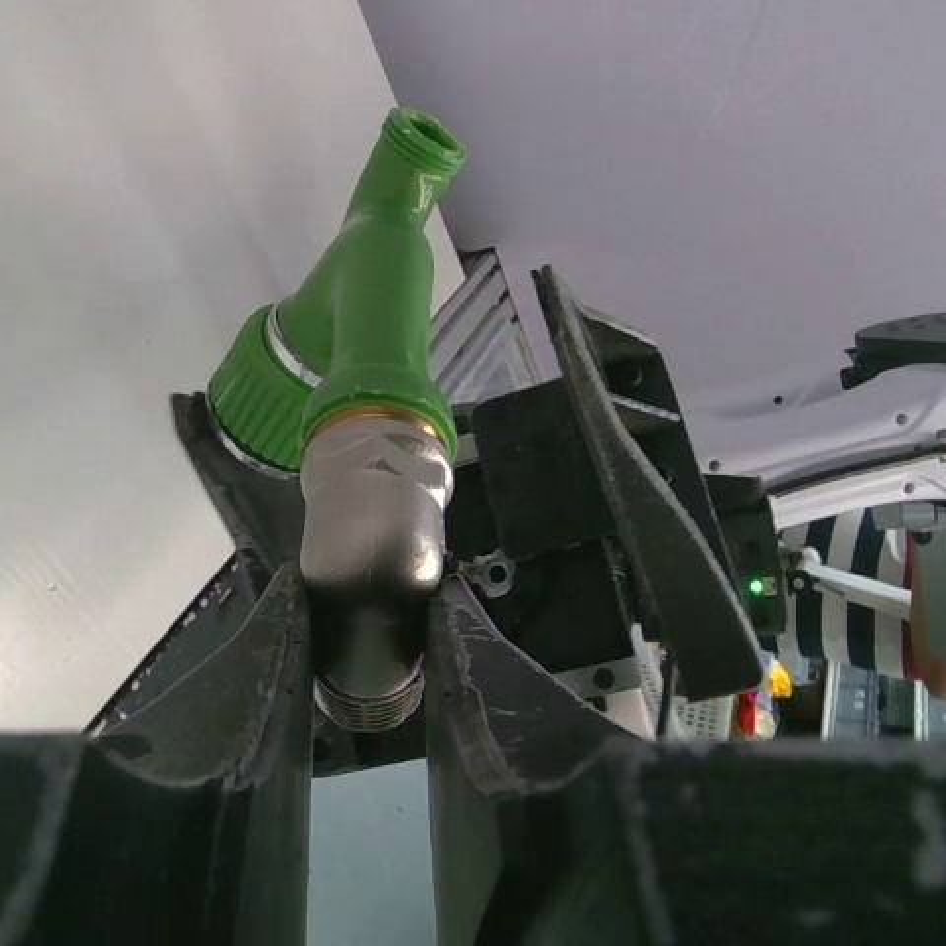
Edge to edge, the grey fitting near (375, 473) spans twenty-one millimetres.
The longest measurement of the grey fitting near (375, 473) is around fifty-one millimetres.
In camera coordinates, the green tap near (339, 373) has a depth of one hundred forty-seven millimetres.
distance from the grey fitting near (375, 473) to the green tap near (339, 373) is roughly twenty-three millimetres
